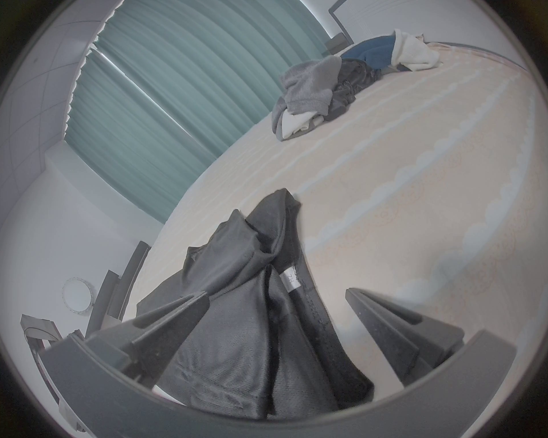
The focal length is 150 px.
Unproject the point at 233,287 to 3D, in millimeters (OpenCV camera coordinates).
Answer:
(-38, 65, 131)

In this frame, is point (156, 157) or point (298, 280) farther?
point (156, 157)

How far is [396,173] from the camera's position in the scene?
10.7cm

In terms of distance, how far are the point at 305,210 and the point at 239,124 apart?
1568 millimetres

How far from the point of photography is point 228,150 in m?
1.082

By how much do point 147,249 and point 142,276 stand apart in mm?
1788

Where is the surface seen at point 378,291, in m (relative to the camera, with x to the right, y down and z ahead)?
(0.064, 0.044, 0.074)

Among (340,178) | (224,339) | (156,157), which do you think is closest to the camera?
(224,339)

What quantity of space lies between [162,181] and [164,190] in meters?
0.156

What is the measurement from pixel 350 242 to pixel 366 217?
0.94 inches

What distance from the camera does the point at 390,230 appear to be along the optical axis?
0.291ft

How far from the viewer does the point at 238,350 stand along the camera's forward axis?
0.089 m

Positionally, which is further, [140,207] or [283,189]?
[140,207]

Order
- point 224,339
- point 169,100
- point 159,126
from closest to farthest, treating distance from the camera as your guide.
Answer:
point 224,339, point 169,100, point 159,126

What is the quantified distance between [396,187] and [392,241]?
0.050 meters

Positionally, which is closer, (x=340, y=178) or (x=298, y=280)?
(x=298, y=280)

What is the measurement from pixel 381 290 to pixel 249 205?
0.212 m

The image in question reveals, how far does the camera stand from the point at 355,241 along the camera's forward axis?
0.103 metres

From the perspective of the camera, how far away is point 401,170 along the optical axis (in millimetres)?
105

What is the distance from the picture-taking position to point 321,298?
0.313 feet

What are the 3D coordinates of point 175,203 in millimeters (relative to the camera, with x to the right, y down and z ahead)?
(-1480, -238, 1970)

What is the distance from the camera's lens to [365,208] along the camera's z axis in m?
0.112

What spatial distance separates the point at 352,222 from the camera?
11.4cm
